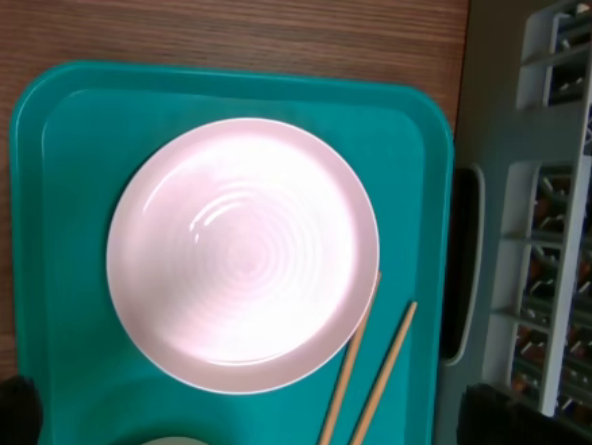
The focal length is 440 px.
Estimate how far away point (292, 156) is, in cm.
30.1
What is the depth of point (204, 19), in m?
0.290
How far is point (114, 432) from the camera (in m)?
0.307
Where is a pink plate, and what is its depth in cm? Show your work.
Position in the image: (242, 249)
Opposite edges: (243, 119), (243, 392)
Apparent size = 392 - 119 = 273 px
True size ≈ 18.5 cm
Depth = focal length × true size / apparent size = 440 × 18.5 / 273 = 29.8 cm
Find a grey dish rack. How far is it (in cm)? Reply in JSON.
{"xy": [549, 236], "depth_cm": 27.4}
